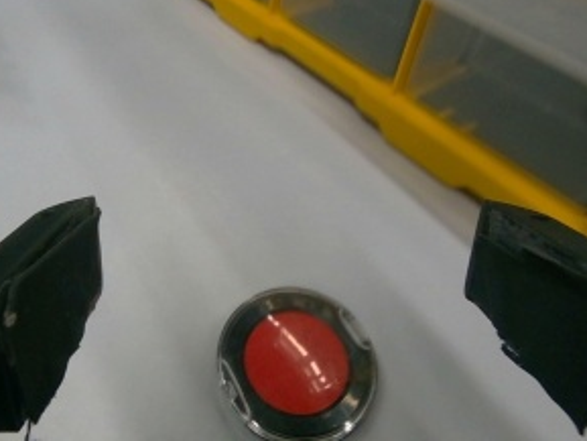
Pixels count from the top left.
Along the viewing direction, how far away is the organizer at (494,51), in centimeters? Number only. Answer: 20.5
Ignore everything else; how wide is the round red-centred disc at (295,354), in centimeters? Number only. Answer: 3.9
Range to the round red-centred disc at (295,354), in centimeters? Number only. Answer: 16.9
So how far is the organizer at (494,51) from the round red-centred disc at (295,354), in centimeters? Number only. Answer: 16.5
